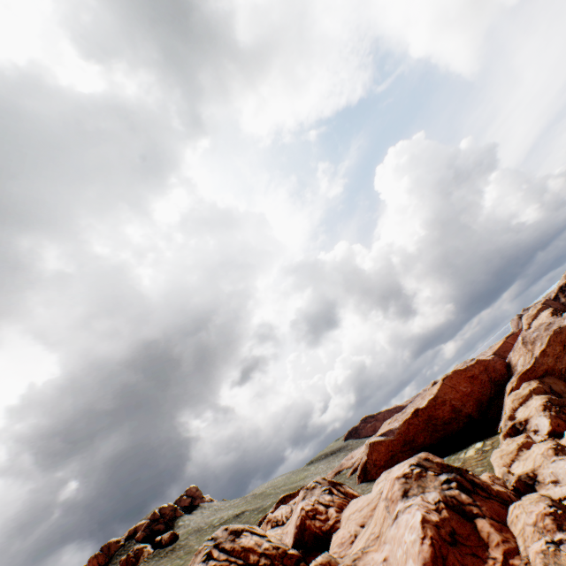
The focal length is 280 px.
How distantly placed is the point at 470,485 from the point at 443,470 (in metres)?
4.05

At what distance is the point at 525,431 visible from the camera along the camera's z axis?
34.6m

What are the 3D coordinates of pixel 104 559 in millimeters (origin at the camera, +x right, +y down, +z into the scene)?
(-42819, 66406, 68000)

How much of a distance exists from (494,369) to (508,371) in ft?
8.48

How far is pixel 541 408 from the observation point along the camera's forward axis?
34656mm

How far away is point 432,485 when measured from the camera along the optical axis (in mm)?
23047

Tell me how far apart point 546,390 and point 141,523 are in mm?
93954

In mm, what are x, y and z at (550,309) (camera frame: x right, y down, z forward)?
(64222, 6475, 67938)

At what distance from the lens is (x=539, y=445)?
1076 inches

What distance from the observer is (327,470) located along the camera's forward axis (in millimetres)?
75688

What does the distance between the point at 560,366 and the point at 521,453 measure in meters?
20.1

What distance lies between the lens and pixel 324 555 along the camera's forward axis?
91.0 feet

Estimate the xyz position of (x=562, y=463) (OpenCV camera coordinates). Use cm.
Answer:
(2363, 1527, 2389)

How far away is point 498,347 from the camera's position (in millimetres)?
74188

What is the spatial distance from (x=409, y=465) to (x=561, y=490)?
431 inches

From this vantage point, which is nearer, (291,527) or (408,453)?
(291,527)

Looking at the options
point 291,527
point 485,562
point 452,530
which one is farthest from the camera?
point 291,527

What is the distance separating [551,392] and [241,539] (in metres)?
45.4

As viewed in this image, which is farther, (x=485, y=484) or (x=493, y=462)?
(x=493, y=462)

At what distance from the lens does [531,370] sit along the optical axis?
42812 millimetres

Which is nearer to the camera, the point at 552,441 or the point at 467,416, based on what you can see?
the point at 552,441

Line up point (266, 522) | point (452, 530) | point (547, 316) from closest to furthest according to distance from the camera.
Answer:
point (452, 530), point (266, 522), point (547, 316)

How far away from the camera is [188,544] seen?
60.6 metres
